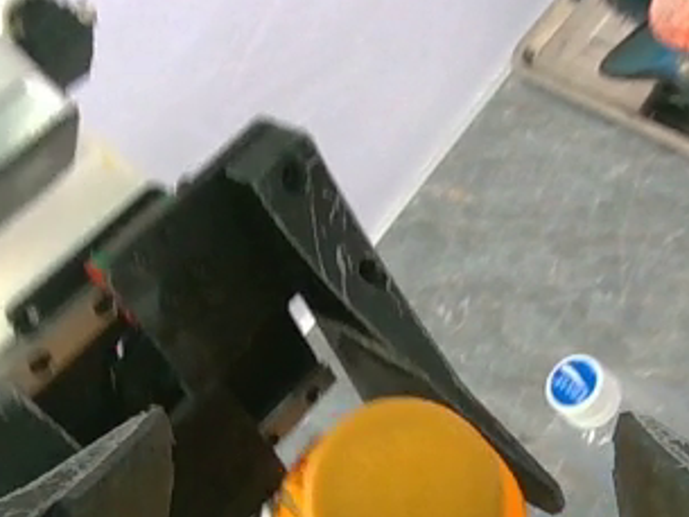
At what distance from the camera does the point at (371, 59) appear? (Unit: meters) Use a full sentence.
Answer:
The camera sees the point at (371, 59) at a depth of 0.88 m.
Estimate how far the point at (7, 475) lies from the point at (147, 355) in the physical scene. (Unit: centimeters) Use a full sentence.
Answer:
Measured in 3D, the distance from the point at (147, 355) to the point at (7, 475) is 5 cm.
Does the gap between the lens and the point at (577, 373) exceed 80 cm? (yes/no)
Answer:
No.
